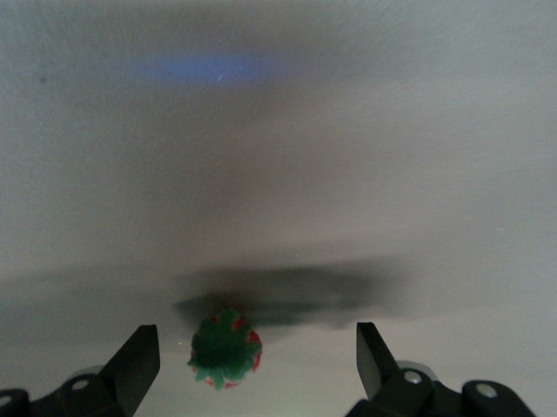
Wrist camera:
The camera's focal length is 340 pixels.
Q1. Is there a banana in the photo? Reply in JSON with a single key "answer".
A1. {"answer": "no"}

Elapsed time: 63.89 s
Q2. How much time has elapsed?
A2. 63.89 s

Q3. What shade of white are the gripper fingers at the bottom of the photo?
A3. They're black, not white.

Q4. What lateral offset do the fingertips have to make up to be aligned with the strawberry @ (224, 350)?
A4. left by 0.5 inches

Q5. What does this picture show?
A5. A red strawberry with a green leafy top sits on a plain pale surface between two black gripper fingers, with a dark shadow beside it and a patch of blue light near the top.

